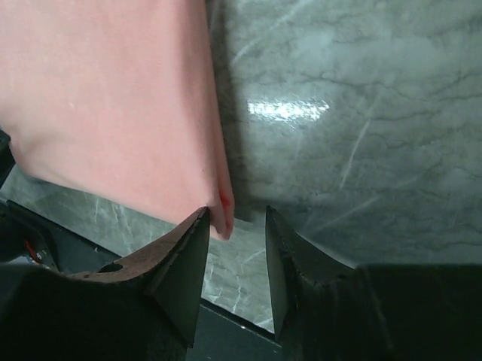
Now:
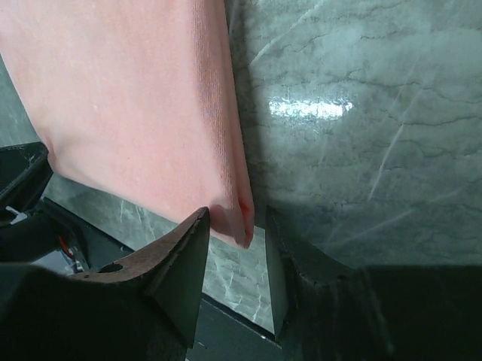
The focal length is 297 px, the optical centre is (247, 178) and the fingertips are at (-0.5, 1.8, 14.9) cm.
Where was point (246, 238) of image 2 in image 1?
[227, 230]
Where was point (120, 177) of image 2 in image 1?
[97, 175]
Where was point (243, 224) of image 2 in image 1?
[224, 217]
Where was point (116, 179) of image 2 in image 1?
[92, 177]
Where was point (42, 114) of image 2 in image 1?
[10, 111]
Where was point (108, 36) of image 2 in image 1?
[86, 33]
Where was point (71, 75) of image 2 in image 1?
[45, 71]
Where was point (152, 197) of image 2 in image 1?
[132, 194]
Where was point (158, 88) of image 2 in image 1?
[139, 86]
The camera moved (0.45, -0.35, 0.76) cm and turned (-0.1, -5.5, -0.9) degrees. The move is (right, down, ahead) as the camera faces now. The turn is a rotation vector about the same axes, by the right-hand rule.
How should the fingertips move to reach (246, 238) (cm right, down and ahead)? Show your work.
Same point in image 1: (227, 230)
Lens distortion: small
Corrected for the turn = (227, 230) rotated by (0.1, 5.5, 0.9) degrees = (255, 229)
Shift in x = 255 - 246 = 9 px, too small to triangulate
Depth ≈ 15.0 cm
Right of the camera = (x - centre x) · depth / focal length = (246 - 247) · 15.0 / 297 = -0.1 cm
Down from the camera = (y - centre y) · depth / focal length = (238 - 178) · 15.0 / 297 = 3.0 cm
From the fingertips = (right, down, depth) - fingertips = (-0.1, 3.0, 15.0) - (-0.5, 1.8, 14.9) = (0.4, 1.2, 0.1) cm
Between the fingers? yes
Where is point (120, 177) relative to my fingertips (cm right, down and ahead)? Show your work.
Same point in image 1: (97, 175)
Lens distortion: small
Corrected for the turn = (97, 175) rotated by (0.1, 5.5, 0.9) degrees = (131, 173)
Shift in x = 131 - 120 = 11 px
Pixels from centre = 131 - 247 = -116 px
Depth = (focal length · move right - pixels from centre · move ahead) / shift = (297 · 0.45 - (-116) · 0.76) / 11 = (133.65 - (-88.16)) / 11 = 221.81 / 11 = 20.2 cm
Right of the camera = (x - centre x) · depth / focal length = (120 - 247) · 20.2 / 297 = -8.6 cm
Down from the camera = (y - centre y) · depth / focal length = (177 - 178) · 20.2 / 297 = -0.1 cm
From the fingertips = (right, down, depth) - fingertips = (-8.6, -0.1, 20.2) - (-0.5, 1.8, 14.9) = (-8.1, -1.9, 5.3) cm
Between the fingers? no
